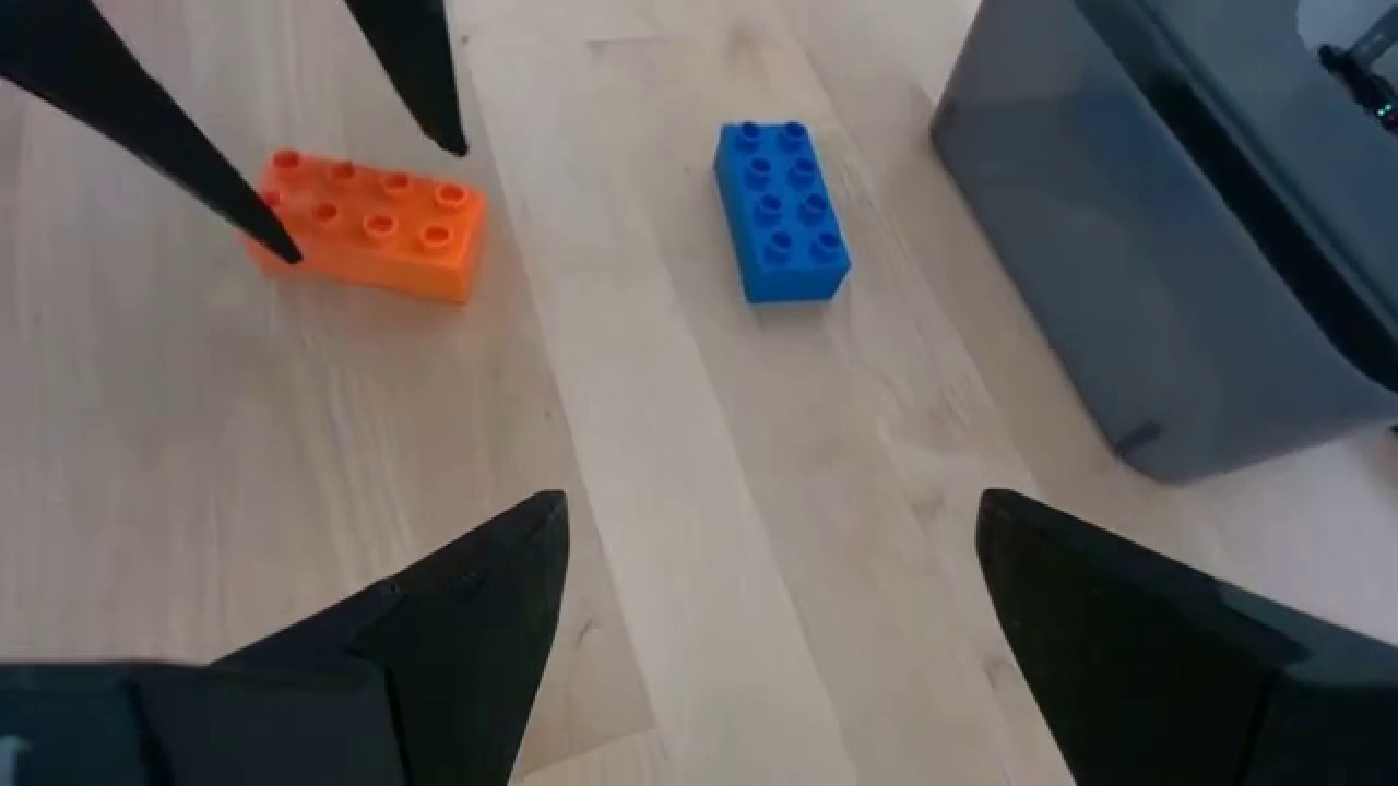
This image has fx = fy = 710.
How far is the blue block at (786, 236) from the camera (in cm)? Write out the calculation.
Physical size ≈ 6.3 cm
Opposite edges: (759, 126), (802, 299)
Size in the image = √((802 - 759)² + (299 - 126)²) = 178 px
Distance = focal length · physical size / size in the image = 710 · 6.3 / 178 = 25.1 cm
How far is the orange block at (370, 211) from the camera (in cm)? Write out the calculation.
Physical size ≈ 3.4 cm
Opposite edges: (357, 281), (378, 170)
Size in the image = √((378 - 357)² + (281 - 170)²) = 113 px
Distance = focal length · physical size / size in the image = 710 · 3.4 / 113 = 21.4 cm
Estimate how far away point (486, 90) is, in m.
0.262
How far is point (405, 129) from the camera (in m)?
0.247
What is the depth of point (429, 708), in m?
0.065
